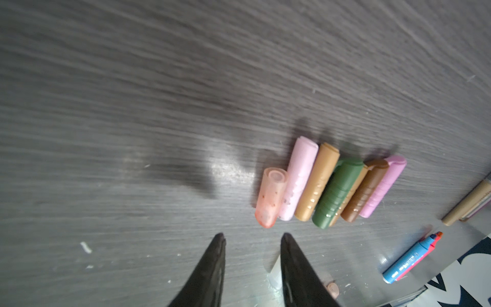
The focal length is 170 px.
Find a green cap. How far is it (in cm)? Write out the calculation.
Position in the image: (345, 176)
Endpoints: (316, 225), (355, 158)
Span in the image = √((355 - 316)² + (225 - 158)²) = 78 px
Actual span ≈ 5.7 cm
Distance from the camera = focal length · actual span / span in the image = 170 · 5.7 / 78 = 12.4 cm
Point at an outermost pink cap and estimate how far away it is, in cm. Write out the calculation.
Position in the image: (396, 161)
Endpoints: (361, 216), (399, 155)
Span in the image = √((399 - 361)² + (216 - 155)²) = 72 px
Actual span ≈ 5.8 cm
Distance from the camera = focal length · actual span / span in the image = 170 · 5.8 / 72 = 13.7 cm
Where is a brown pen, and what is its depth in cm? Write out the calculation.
Position in the image: (379, 165)
Endpoints: (345, 220), (381, 159)
Span in the image = √((381 - 345)² + (220 - 159)²) = 71 px
Actual span ≈ 5.7 cm
Distance from the camera = focal length · actual span / span in the image = 170 · 5.7 / 71 = 13.6 cm
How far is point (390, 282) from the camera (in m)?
0.324
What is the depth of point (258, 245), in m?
0.150
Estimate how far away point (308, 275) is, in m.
0.065
